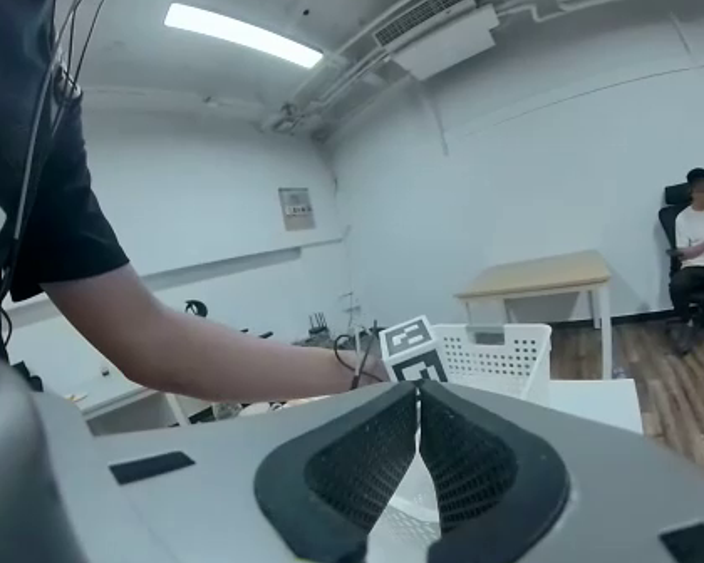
<question>Compare pixel column 243, row 309 with pixel column 320, row 304: which one is closer to the camera?</question>
<answer>pixel column 243, row 309</answer>
<question>Pixel column 455, row 262 vs pixel column 327, row 166, which is nearer the lens?</question>
<answer>pixel column 455, row 262</answer>
<question>Find the distance between pixel column 320, row 181 and pixel column 320, row 304.</question>
<answer>around 1.72 m</answer>
<question>If I drew a straight line from pixel column 327, row 166 to pixel column 322, row 322, how long would it be?</question>
<answer>around 2.25 m</answer>
<question>Along the viewing direction, how far away is pixel column 322, row 322?</question>
<answer>around 3.48 m</answer>
<question>Is pixel column 398, row 124 farther from the camera than pixel column 320, row 181? Write 1 for yes and 0 for no.</question>
<answer>0</answer>
